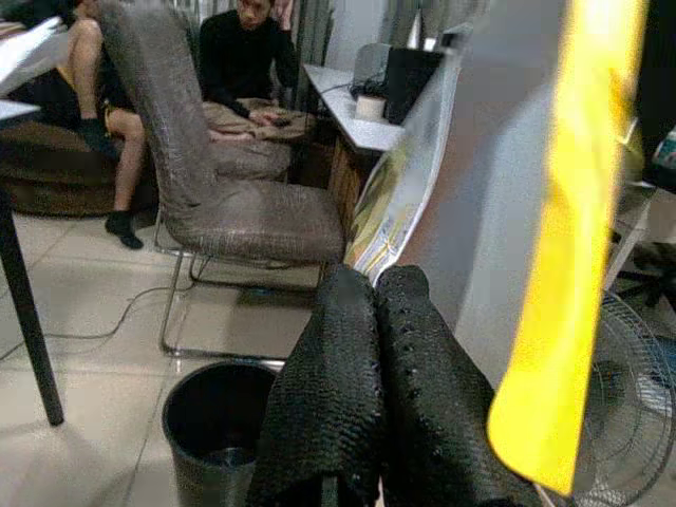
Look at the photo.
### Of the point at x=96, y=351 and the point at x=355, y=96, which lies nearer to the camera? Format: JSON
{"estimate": "point at x=96, y=351"}

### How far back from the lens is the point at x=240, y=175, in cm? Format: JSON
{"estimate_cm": 145.2}

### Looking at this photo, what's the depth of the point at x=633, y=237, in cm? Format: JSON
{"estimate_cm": 100.5}

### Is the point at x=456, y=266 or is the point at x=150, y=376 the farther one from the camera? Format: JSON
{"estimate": "point at x=150, y=376"}

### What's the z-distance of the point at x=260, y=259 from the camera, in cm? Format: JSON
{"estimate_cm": 102.0}

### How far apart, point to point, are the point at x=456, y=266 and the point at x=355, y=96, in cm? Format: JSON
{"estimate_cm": 134.3}

